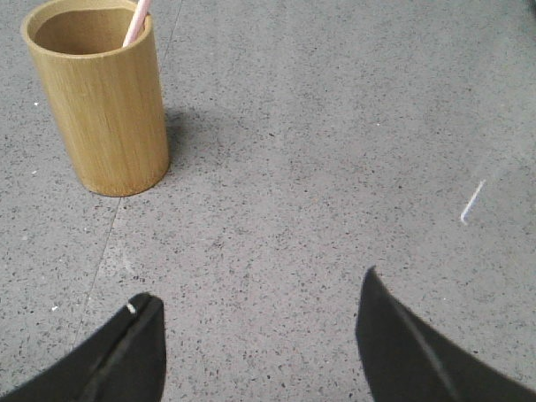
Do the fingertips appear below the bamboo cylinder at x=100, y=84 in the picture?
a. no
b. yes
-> b
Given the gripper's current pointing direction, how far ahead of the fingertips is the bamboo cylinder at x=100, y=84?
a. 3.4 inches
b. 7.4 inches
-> b
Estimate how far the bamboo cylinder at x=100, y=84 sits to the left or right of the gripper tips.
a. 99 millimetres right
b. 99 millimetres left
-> b
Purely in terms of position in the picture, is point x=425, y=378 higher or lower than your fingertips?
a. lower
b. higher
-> a
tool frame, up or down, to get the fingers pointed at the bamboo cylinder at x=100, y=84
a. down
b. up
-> b
